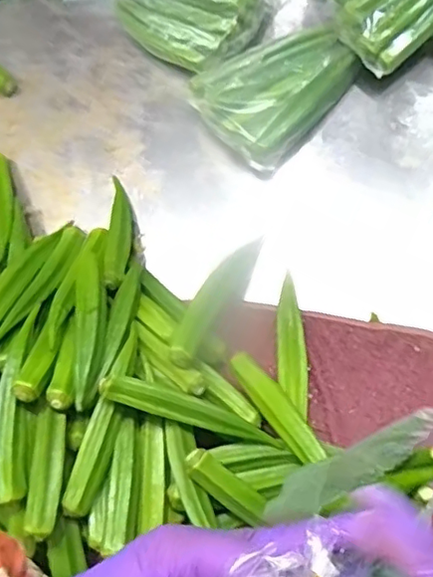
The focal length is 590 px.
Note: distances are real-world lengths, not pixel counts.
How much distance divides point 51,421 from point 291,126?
324 mm

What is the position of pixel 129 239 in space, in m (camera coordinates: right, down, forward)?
(-0.077, -0.043, 0.532)

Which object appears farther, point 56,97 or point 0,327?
point 56,97

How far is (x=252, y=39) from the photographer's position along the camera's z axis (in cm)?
60.8

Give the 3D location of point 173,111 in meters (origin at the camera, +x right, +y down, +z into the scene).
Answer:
(-0.043, -0.180, 0.618)

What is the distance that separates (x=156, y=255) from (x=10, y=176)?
0.162m

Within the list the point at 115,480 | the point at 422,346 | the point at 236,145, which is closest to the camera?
the point at 115,480

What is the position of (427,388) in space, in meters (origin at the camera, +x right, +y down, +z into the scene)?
(0.168, 0.080, 0.466)

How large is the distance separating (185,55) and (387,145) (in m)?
0.220

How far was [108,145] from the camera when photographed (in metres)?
0.599

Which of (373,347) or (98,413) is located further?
(373,347)

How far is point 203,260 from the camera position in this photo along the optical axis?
0.582 m

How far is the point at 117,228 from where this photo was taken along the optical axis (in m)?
0.539

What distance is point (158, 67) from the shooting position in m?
0.632

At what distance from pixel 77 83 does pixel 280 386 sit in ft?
1.283

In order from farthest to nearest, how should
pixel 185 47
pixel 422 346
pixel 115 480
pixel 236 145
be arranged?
pixel 185 47 → pixel 236 145 → pixel 422 346 → pixel 115 480

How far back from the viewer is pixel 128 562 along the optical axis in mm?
237

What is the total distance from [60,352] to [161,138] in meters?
0.259

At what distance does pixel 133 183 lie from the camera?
1.914ft

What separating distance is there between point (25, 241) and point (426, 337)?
35.3 cm

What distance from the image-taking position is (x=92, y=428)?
0.432 meters

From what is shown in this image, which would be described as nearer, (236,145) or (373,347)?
(373,347)

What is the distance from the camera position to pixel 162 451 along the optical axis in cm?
44.0
